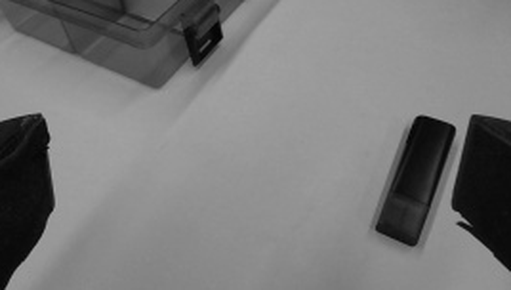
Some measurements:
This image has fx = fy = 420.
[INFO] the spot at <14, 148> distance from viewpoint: 7.4 cm
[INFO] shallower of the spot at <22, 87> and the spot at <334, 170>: The spot at <334, 170>
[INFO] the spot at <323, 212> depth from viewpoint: 17.8 cm
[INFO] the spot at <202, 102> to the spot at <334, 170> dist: 7.7 cm
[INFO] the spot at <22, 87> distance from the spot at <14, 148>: 18.1 cm
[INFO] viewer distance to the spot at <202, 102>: 21.8 cm
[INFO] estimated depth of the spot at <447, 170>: 19.1 cm
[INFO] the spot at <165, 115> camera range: 21.2 cm
